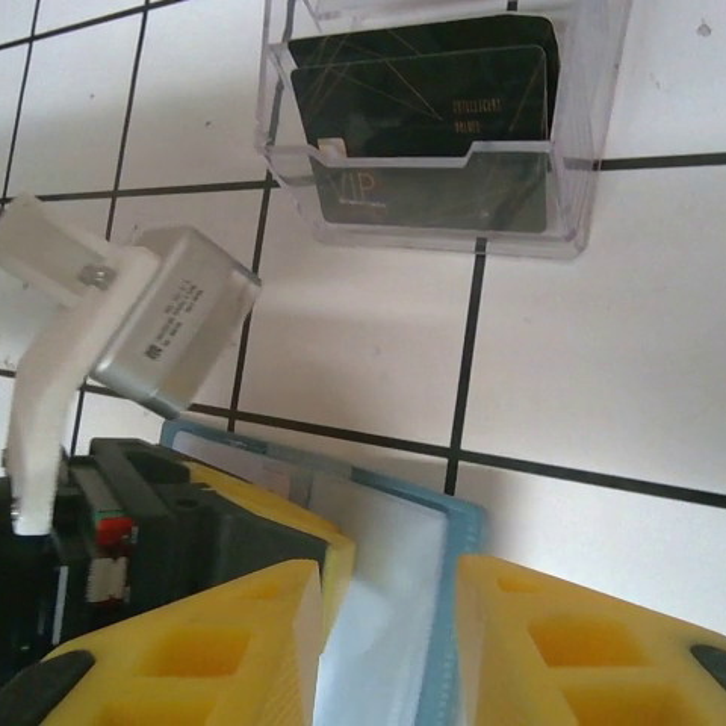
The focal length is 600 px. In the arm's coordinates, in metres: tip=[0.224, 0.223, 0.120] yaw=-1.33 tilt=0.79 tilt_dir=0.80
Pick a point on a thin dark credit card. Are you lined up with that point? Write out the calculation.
Thin dark credit card: pixel (419, 105)
Going straight down, the gripper lands at: (548, 532)
Error right in the picture ≈ -0.019 m
Error up in the picture ≈ 0.128 m
Picture right, in the arm's axes = (cos(yaw), sin(yaw)) = (cos(-1.33), sin(-1.33)) = (0.238, -0.971)
Picture up, in the arm's axes = (-sin(yaw), cos(yaw)) = (0.971, 0.238)
Move = error right × picture right + error up × picture up = -0.019 × (0.238, -0.971) + 0.128 × (0.971, 0.238) = (0.120, 0.049) m
Target = tip + move = (0.224, 0.223) + (0.120, 0.049) = (0.344, 0.272) m
Distance to move = √(0.120² + 0.049²) = 0.130 m
Lined up (within 0.02 m)? 0.130 ≥ 0.02, so no
